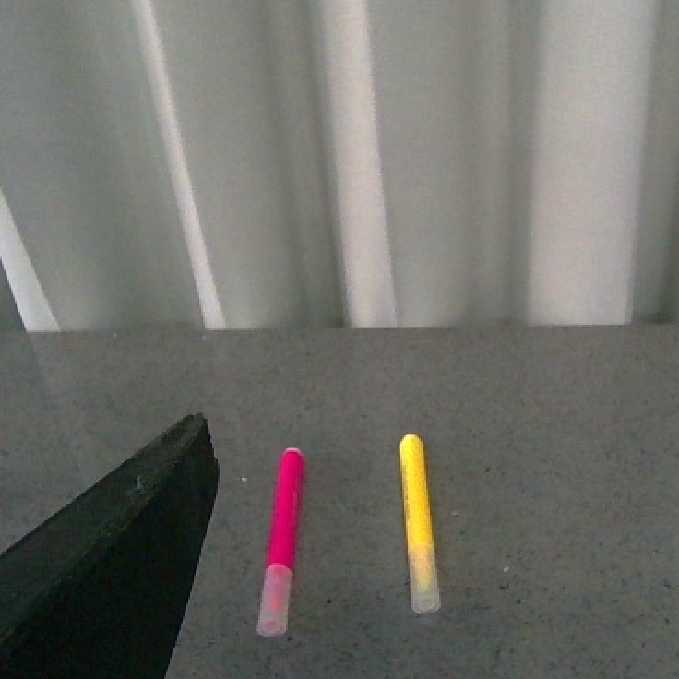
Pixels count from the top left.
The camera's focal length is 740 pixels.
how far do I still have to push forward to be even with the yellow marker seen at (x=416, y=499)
Counting only the direction the gripper points, the yellow marker seen at (x=416, y=499) is ahead of the jaw tips by 0.254 m.
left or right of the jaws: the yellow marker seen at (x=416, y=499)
The yellow marker seen at (x=416, y=499) lies to the gripper's left.
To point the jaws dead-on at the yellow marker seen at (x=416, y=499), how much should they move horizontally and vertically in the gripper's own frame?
To line the gripper up with the yellow marker seen at (x=416, y=499) in its own frame, it should move 0.026 m left and 0.283 m down.
